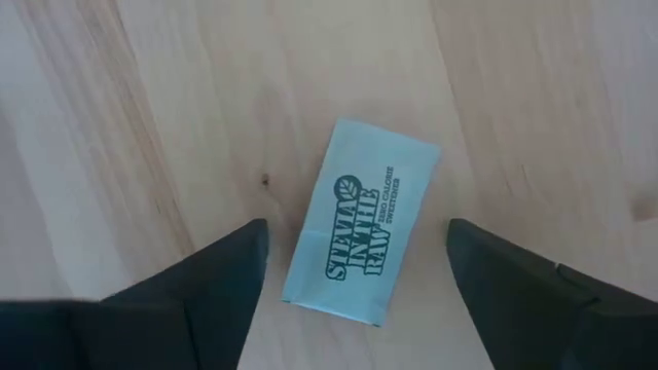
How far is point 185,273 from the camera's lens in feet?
0.225

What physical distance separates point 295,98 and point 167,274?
56 millimetres

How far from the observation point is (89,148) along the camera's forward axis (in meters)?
0.098

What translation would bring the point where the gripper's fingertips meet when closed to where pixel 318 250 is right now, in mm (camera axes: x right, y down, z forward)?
(-14, 0, -12)

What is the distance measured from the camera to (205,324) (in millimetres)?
65

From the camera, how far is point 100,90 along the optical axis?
0.096 metres

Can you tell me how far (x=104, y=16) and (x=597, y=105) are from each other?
14.1cm

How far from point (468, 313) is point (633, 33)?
0.303 ft

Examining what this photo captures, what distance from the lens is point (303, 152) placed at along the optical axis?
9.8 centimetres

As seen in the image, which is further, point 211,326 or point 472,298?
point 472,298

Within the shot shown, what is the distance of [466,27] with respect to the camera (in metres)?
0.091

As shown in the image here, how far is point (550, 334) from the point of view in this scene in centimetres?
6.4

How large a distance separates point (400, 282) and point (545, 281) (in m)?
0.045

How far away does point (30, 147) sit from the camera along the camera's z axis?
98 millimetres

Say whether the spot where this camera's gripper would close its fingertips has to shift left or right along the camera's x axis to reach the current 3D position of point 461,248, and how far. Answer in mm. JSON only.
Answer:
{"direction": "right", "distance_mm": 28}

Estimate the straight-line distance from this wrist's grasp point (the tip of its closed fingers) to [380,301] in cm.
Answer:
2.0

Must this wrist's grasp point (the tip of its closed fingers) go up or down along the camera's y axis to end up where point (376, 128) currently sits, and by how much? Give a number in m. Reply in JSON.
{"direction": "up", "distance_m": 0.034}

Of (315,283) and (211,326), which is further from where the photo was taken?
(315,283)

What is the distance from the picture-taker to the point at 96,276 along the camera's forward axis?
0.342 ft

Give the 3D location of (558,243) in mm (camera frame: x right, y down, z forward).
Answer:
(70, 18, 101)

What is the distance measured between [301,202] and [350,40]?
48 mm

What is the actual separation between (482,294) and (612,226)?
5.0cm

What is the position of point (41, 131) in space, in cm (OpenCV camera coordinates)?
(-8.4, -1.6, 9.7)

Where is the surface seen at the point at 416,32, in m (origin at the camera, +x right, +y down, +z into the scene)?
(0.024, -0.042, 0.092)

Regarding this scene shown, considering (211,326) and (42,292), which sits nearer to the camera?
(211,326)
